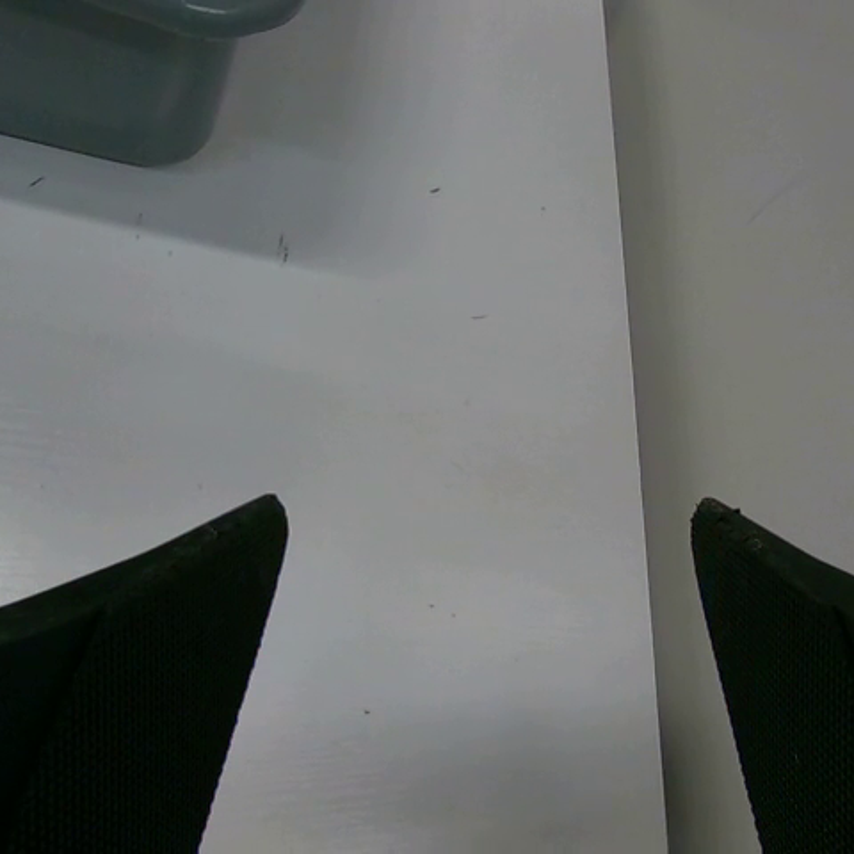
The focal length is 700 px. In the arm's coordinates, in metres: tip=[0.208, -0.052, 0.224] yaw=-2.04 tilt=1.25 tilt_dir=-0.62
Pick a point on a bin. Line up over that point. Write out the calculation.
Bin: pixel (91, 73)
Where the gripper would land: (309, 601)
Gap right in the picture ≈ -0.125 m
Gap up in the picture ≈ 0.201 m
Picture right, in the arm's axes = (cos(yaw), sin(yaw)) = (cos(-2.04), sin(-2.04)) = (-0.452, -0.892)
Picture up, in the arm's axes = (-sin(yaw), cos(yaw)) = (0.892, -0.452)
Move = gap right × picture right + gap up × picture up = -0.125 × (-0.452, -0.892) + 0.201 × (0.892, -0.452) = (0.236, 0.021) m
Goal = tip + move = (0.208, -0.052) + (0.236, 0.021) = (0.444, -0.031) m
Length of the move = √(0.236² + 0.021²) = 0.237 m
Already lined up (within 0.02 m)? 0.237 ≥ 0.02, so no
